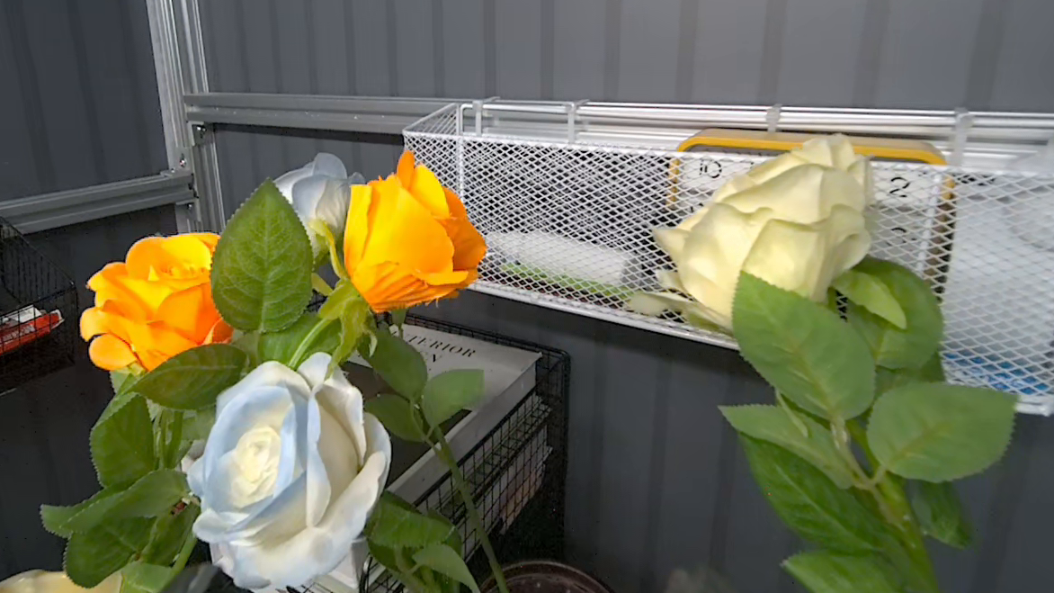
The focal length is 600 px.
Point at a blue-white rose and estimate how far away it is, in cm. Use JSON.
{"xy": [289, 473], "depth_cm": 21.8}
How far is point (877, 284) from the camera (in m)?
0.24
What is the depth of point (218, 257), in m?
0.24
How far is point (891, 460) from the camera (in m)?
0.21
